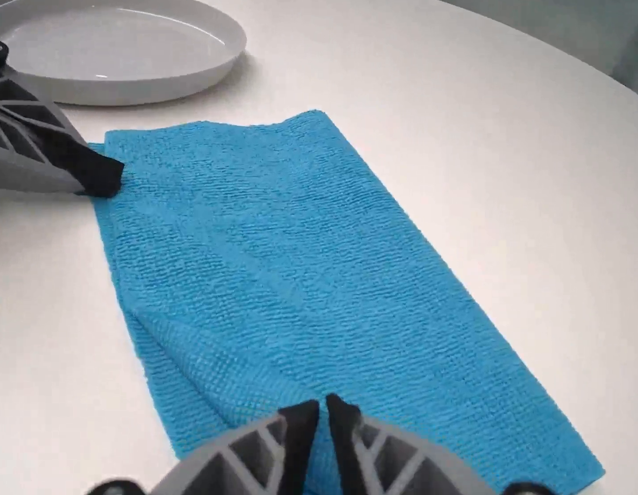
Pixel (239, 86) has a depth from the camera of 302 mm.
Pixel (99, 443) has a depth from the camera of 119 mm.
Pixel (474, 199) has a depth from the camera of 266 mm.
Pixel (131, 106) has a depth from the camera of 253 mm.
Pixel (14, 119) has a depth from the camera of 161 mm.
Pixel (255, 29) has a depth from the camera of 391 mm.
